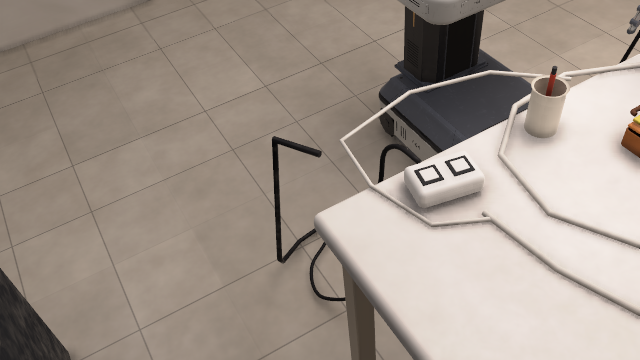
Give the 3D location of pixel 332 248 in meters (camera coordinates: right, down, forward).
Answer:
(0.024, 0.131, 1.152)

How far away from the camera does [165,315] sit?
6.426 feet

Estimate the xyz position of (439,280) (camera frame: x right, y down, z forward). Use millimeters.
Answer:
(211, 178, 1061)

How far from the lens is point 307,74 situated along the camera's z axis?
2.790m

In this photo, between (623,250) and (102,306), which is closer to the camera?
(623,250)

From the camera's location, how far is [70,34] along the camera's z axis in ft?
10.540

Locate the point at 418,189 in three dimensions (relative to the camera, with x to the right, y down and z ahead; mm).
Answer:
(190, 18, 1157)

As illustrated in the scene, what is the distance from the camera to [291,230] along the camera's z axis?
2.159 meters

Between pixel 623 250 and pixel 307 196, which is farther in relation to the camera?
pixel 307 196

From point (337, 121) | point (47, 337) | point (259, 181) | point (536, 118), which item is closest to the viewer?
point (536, 118)

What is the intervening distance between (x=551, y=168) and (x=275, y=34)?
2.078m

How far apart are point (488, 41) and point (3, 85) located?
7.735 feet

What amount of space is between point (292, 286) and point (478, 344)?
1.084 m

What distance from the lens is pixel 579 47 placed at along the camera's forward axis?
2.755 meters

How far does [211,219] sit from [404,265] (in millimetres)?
1266

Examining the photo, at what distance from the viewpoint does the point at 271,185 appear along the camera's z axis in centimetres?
232.0

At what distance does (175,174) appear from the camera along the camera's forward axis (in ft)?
7.898

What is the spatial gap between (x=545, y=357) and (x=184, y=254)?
1.444m

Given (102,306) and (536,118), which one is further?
(102,306)

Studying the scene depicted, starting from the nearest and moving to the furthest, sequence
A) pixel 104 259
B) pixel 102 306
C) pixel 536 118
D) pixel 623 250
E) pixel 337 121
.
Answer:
pixel 623 250 → pixel 536 118 → pixel 102 306 → pixel 104 259 → pixel 337 121

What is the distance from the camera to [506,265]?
3.513 ft

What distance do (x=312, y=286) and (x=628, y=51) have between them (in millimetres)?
1393

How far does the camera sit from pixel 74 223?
2271 mm
